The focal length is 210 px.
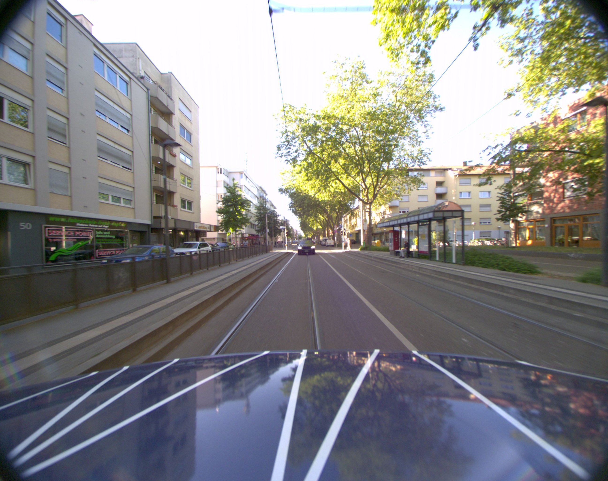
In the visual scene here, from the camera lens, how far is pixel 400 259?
14.2m

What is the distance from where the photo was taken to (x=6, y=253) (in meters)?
9.83

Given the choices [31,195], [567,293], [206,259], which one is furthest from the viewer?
[31,195]

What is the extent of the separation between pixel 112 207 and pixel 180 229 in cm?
814

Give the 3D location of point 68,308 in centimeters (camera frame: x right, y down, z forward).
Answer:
(-459, 127, 415)

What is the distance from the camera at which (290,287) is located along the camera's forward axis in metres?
7.77

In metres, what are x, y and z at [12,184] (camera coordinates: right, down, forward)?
(-13.91, -2.77, 10.15)

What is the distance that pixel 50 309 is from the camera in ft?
12.7

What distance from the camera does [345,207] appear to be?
173 ft

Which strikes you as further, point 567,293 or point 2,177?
point 2,177

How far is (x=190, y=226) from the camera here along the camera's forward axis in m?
21.7

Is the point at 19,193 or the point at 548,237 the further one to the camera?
the point at 548,237

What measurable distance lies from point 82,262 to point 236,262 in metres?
9.09

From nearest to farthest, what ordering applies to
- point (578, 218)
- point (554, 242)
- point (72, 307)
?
point (72, 307) < point (578, 218) < point (554, 242)

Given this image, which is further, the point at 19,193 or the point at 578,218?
the point at 578,218

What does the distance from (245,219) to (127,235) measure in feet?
43.7

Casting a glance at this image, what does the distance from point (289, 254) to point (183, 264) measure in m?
16.2

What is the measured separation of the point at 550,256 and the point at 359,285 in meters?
14.1

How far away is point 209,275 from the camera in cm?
899

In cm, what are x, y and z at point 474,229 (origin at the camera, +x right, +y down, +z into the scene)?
(3450, -273, 4342)

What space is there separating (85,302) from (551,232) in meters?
33.9

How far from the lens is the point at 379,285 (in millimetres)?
7867

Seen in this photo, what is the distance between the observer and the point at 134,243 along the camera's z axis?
18231mm
